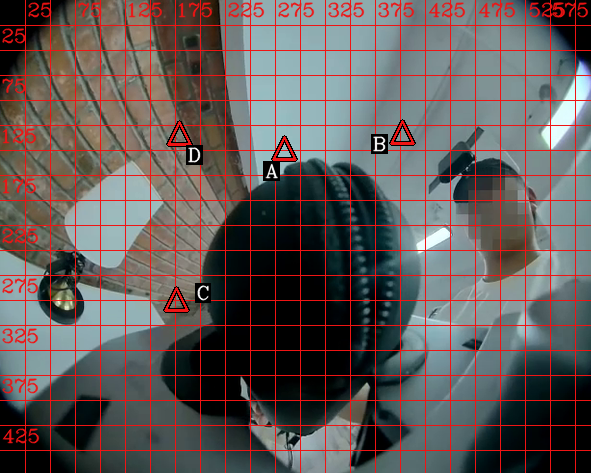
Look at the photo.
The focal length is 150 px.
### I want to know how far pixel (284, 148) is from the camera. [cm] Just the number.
51.7

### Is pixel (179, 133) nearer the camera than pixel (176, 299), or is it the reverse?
pixel (179, 133)

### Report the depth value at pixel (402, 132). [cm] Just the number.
115.4

